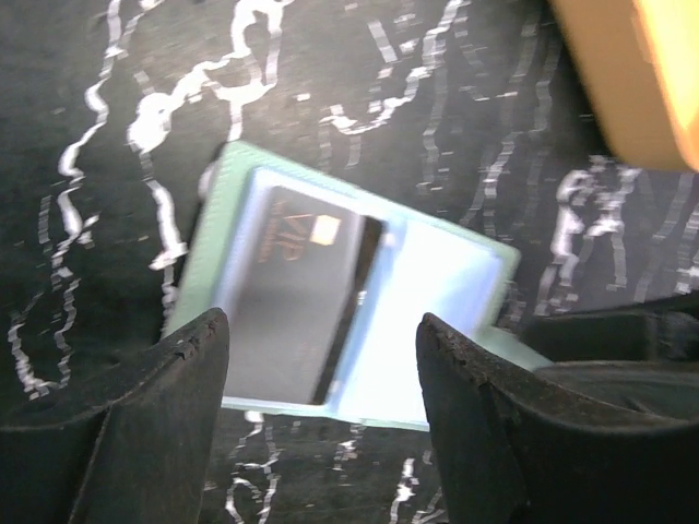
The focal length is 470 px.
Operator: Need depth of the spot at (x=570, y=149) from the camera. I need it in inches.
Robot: 10.0
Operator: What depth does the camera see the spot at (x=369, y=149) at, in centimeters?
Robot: 20.1
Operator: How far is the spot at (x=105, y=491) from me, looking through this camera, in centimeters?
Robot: 6.6
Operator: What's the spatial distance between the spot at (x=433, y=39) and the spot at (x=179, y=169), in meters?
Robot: 0.120
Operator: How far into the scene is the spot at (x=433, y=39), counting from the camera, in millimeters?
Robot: 203
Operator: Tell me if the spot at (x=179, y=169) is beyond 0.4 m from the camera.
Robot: no
